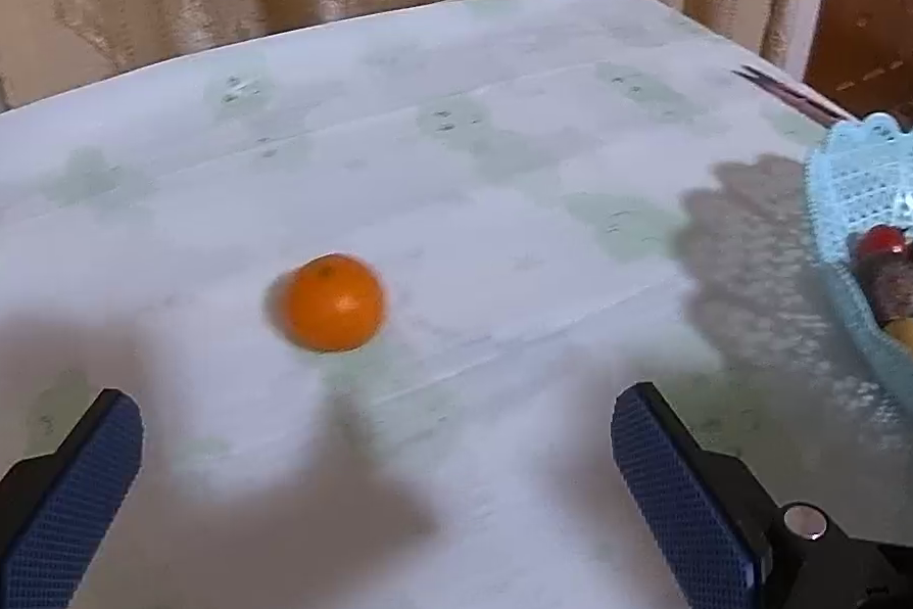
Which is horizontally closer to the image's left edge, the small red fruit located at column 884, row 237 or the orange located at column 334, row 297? The orange
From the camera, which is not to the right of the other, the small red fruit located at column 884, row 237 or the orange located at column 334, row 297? The orange
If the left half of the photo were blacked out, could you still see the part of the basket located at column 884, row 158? Yes
